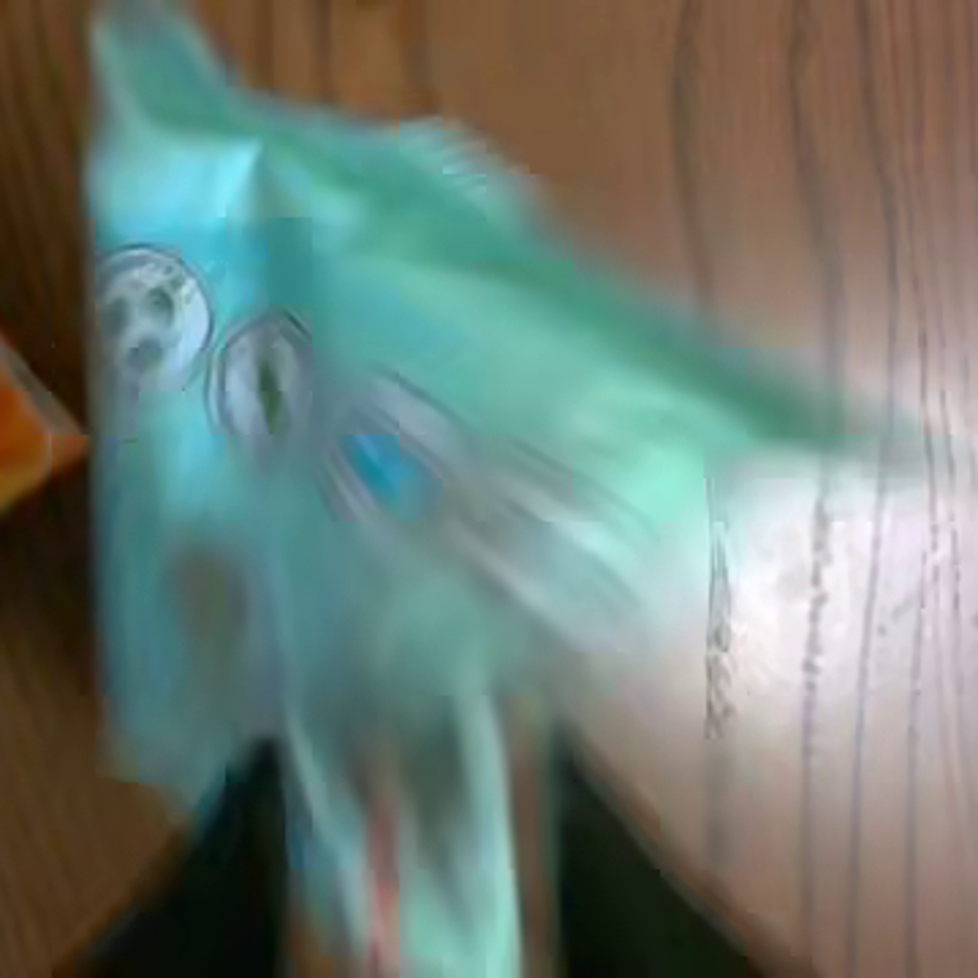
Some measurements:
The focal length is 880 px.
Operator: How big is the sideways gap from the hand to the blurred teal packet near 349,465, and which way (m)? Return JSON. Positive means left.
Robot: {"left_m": 0.009}
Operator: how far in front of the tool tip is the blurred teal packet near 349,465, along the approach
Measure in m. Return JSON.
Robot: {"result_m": 0.088}
